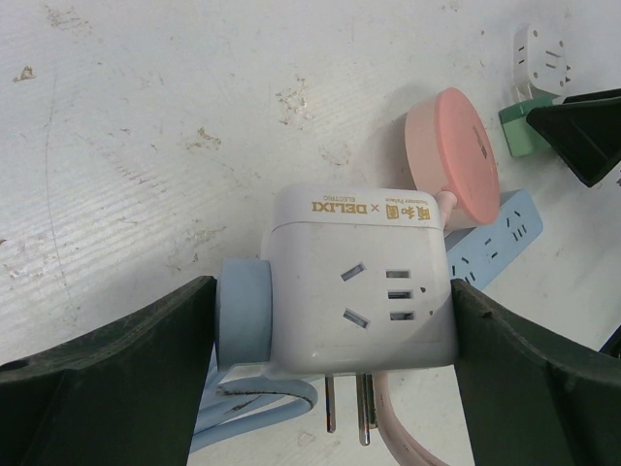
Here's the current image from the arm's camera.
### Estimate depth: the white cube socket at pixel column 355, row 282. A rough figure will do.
Approximately 5 inches.

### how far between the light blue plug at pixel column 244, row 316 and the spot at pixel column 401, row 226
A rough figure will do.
Approximately 2 inches.

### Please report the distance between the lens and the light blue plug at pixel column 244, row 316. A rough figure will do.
Approximately 5 inches.

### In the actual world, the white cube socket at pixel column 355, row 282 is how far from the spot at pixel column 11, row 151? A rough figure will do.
Approximately 8 inches.

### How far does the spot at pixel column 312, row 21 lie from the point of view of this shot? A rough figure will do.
Approximately 12 inches.

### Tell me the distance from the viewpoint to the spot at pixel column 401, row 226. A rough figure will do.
Approximately 5 inches.

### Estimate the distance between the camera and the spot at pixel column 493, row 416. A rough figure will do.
Approximately 4 inches.

